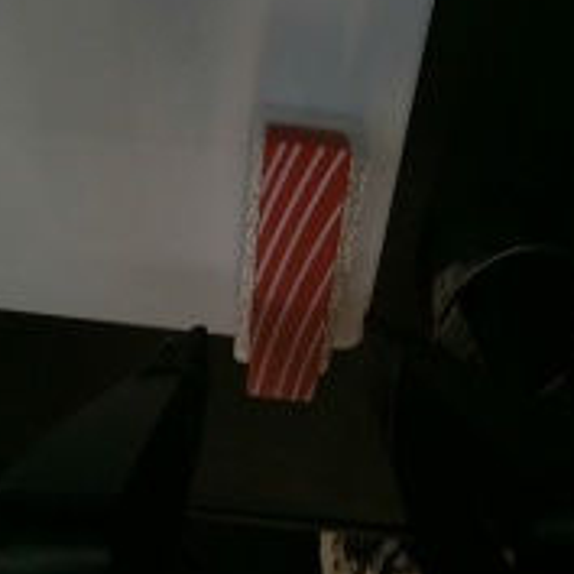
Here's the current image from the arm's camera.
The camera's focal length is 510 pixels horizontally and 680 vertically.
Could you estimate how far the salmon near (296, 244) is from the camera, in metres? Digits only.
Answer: 0.166
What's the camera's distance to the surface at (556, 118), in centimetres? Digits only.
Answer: 16.7
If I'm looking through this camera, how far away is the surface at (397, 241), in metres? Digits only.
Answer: 0.187
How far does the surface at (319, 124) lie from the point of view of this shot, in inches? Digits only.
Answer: 6.5
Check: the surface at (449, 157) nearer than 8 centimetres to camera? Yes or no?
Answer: no
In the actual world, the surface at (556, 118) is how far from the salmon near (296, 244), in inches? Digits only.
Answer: 3.5
